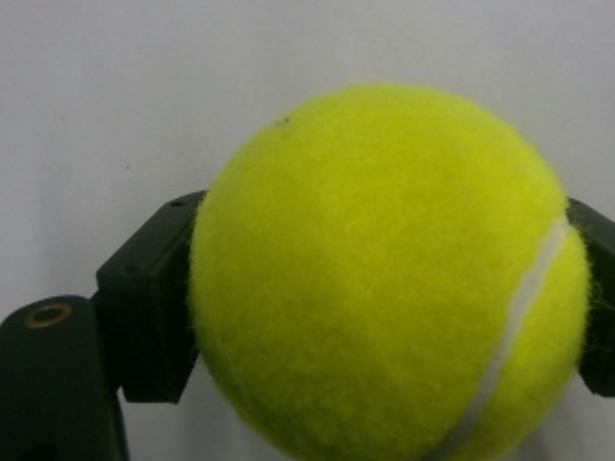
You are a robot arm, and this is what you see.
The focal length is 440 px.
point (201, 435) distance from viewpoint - 11 centimeters
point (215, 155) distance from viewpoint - 13 centimeters
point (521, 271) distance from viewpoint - 6 centimeters
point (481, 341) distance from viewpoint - 6 centimeters
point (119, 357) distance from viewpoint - 8 centimeters
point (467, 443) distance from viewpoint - 6 centimeters
